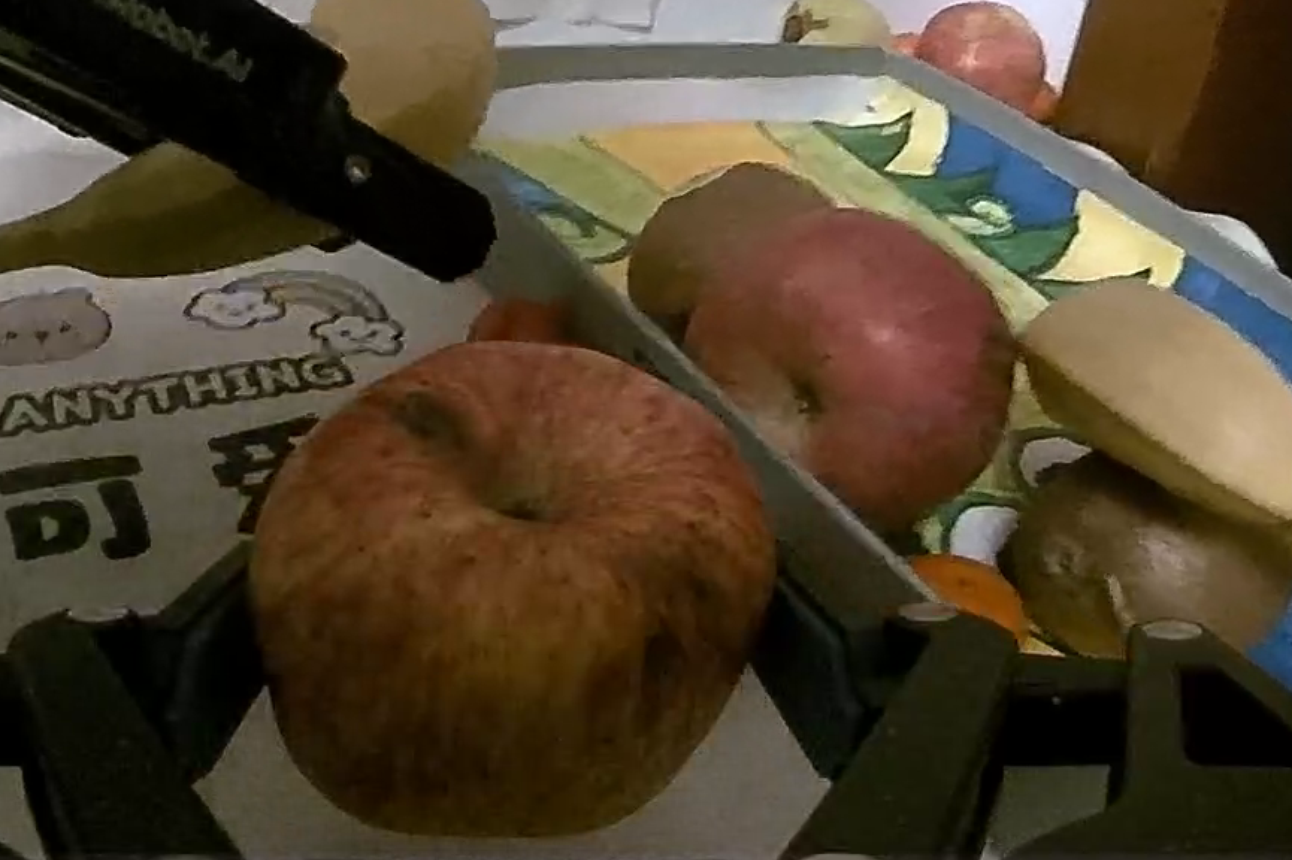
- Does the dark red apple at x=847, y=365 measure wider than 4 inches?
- Nope.
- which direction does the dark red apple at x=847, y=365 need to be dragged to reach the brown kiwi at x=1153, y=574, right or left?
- Right.
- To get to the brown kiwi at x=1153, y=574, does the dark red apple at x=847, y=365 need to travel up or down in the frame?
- Down.
